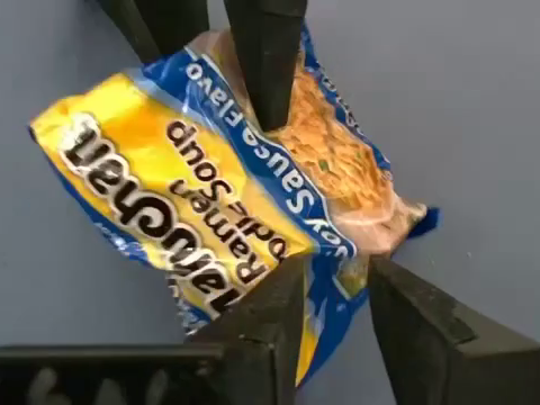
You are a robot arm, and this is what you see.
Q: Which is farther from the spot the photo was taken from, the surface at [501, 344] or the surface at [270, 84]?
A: The surface at [270, 84]
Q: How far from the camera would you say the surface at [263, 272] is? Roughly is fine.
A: Approx. 103 millimetres
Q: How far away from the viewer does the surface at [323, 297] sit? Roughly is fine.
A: Approx. 113 millimetres
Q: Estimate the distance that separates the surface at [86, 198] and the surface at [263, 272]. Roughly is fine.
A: Approx. 55 millimetres
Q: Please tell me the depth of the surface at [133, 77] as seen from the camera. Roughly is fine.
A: Approx. 109 millimetres
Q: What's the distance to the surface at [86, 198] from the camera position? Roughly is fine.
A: Approx. 109 millimetres
